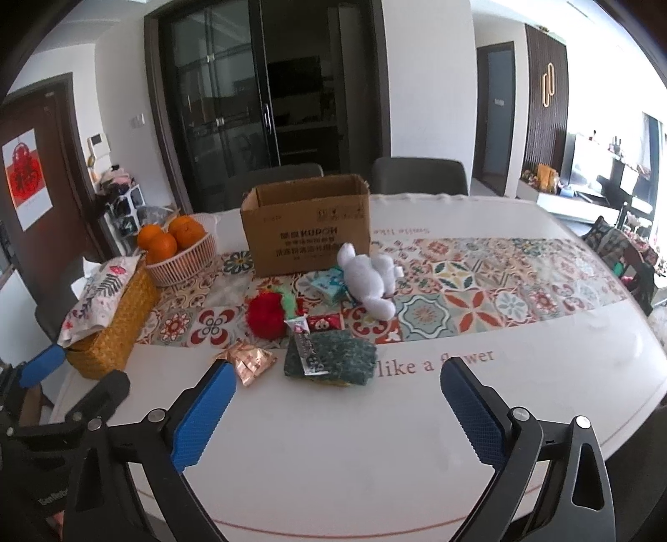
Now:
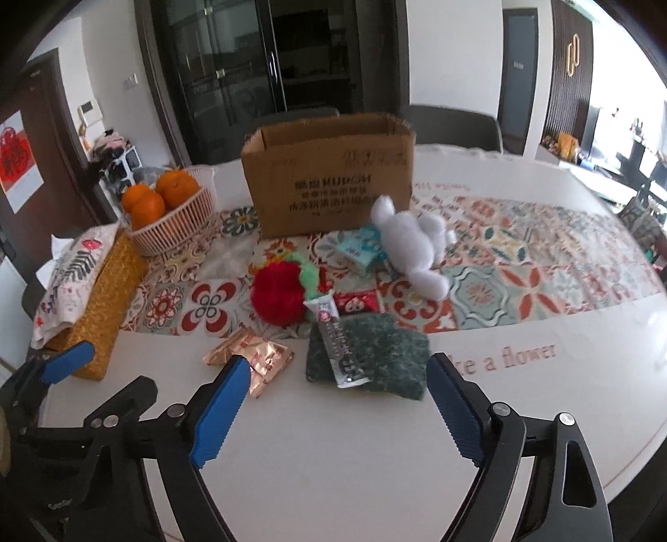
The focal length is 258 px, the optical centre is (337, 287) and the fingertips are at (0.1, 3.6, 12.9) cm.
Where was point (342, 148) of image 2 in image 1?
[314, 207]
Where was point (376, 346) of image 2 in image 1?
[335, 350]
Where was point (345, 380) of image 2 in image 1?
[310, 370]
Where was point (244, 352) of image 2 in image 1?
[240, 354]
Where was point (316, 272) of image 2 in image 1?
[293, 299]
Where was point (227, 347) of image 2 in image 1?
[228, 351]
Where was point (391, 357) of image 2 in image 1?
[344, 357]
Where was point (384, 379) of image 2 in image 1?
[338, 371]
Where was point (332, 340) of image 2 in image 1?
[302, 344]
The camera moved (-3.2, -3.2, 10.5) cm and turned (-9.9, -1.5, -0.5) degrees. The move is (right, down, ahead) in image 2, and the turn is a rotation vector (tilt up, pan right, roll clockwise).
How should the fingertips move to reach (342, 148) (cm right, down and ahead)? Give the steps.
Same point in image 1: (314, 207)
Lens distortion: large, but it has little effect on this depth
Corrected for the turn = (314, 207) rotated by (9.9, 1.5, 0.5) degrees = (320, 155)
Shift in x = 320 − 342 = -22 px
Pixels from centre = 320 − 337 = -17 px
Depth = (focal length × move right − pixels from centre × move ahead) / shift = (258 × (-3.2) − (-17) × 10.5) / (-22) = (-825.6 − (-178.5)) / (-22) = -647.1 / (-22) = 29.4 cm
Right of the camera ≈ 0.6 cm
Down from the camera ≈ -17.6 cm
Offset = (right, down, depth) − fingertips = (0.6, -17.6, 29.4) − (0.1, 3.6, 12.9) = (0.5, -21.2, 16.5) cm
Between the fingers? no
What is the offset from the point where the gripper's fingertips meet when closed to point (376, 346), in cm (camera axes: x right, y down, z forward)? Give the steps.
Same point in image 1: (335, 350)
Lens distortion: small
Corrected for the turn = (335, 350) rotated by (9.9, 1.5, 0.5) degrees = (341, 304)
Shift in y = 304 − 346 = -42 px
Pixels from centre = 304 − 287 = 17 px
Depth = (focal length × move down − pixels from centre × move ahead) / shift = (258 × (-3.2) − 17 × 10.5) / (-42) = (-825.6 − 178.5) / (-42) = -1004.1 / (-42) = 23.9 cm
Right of the camera ≈ 3.7 cm
Down from the camera ≈ 5.6 cm
Offset = (right, down, depth) − fingertips = (3.7, 5.6, 23.9) − (0.1, 3.6, 12.9) = (3.6, 2.0, 11.0) cm
Between the fingers? no
